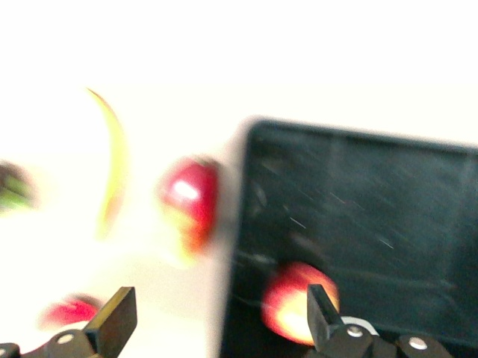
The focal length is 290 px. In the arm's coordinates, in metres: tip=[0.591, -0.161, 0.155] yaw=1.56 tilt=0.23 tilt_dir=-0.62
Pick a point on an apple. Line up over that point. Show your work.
Apple: pixel (284, 300)
Going straight down, the gripper lands at: (251, 199)
Error right in the picture ≈ 0.038 m
Error up in the picture ≈ -0.085 m
Picture right, in the arm's axes = (cos(yaw), sin(yaw)) = (cos(1.56), sin(1.56)) = (0.011, 1.000)
Picture up, in the arm's axes = (-sin(yaw), cos(yaw)) = (-1.000, 0.011)
Move = error right × picture right + error up × picture up = 0.038 × (0.011, 1.000) + (-0.085) × (-1.000, 0.011) = (0.085, 0.037) m
New position = tip + move = (0.591, -0.161) + (0.085, 0.037) = (0.676, -0.124) m
Length of the move = √(0.085² + 0.037²) = 0.093 m
Already lined up (within 0.02 m)? 0.093 ≥ 0.02, so no
